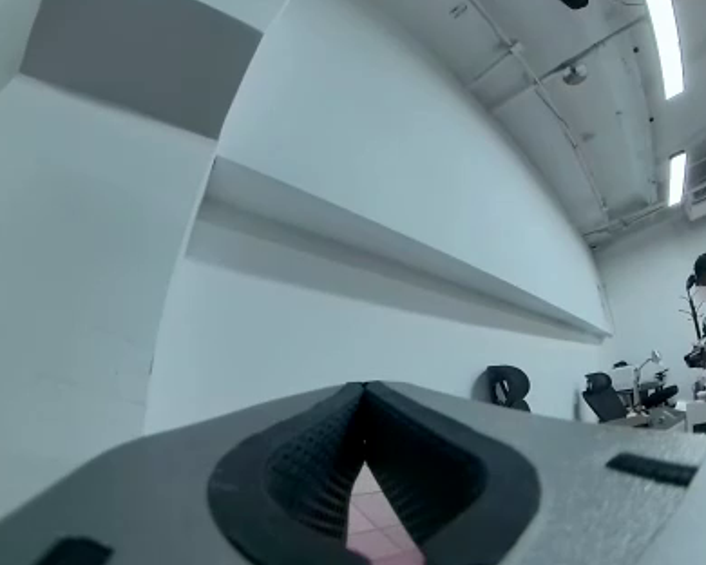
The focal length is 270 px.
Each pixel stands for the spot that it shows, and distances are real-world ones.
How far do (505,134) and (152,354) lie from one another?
269.7 cm

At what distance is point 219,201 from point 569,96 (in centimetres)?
300.2

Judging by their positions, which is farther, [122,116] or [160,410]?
[160,410]

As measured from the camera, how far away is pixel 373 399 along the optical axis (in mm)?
105

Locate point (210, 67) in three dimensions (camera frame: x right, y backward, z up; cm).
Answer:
(-23.5, -33.5, 34.1)

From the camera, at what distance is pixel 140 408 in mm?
276

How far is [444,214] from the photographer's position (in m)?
0.87

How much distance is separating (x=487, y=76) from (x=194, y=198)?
223.0 cm

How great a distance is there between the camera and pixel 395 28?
123.6 centimetres

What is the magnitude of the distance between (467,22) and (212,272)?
82.14 inches

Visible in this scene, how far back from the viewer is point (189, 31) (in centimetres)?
28.7

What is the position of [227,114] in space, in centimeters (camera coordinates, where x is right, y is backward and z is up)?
(-21.8, -39.1, 28.1)

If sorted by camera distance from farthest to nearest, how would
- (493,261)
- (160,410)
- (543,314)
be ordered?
1. (543,314)
2. (493,261)
3. (160,410)

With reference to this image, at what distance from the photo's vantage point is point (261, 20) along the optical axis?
1.084 feet

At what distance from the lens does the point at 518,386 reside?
1.01 metres

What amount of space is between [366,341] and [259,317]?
0.983 feet

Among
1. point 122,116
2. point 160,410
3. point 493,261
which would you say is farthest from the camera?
point 493,261

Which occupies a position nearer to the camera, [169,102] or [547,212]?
[169,102]

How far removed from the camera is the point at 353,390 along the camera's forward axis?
108 millimetres

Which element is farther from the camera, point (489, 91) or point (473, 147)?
point (489, 91)

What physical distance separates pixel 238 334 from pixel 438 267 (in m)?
0.67

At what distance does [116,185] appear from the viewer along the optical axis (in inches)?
11.96

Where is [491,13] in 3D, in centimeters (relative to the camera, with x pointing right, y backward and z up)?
(99.6, -126.4, 188.7)
